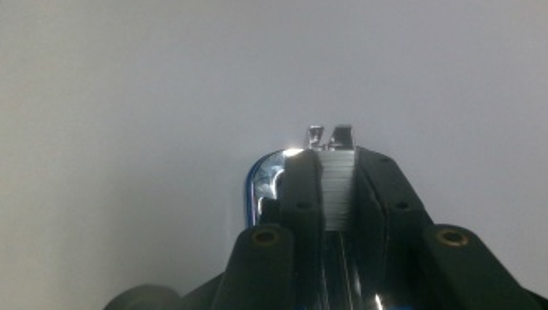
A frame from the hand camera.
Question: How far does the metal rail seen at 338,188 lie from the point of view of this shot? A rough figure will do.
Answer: about 10 centimetres

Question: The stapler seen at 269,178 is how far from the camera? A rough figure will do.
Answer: about 12 centimetres

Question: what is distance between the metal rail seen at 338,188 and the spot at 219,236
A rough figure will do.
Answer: about 6 centimetres

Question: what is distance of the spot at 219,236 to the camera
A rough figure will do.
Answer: about 14 centimetres

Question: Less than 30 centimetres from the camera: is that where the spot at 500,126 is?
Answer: yes

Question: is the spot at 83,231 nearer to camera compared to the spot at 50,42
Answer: yes

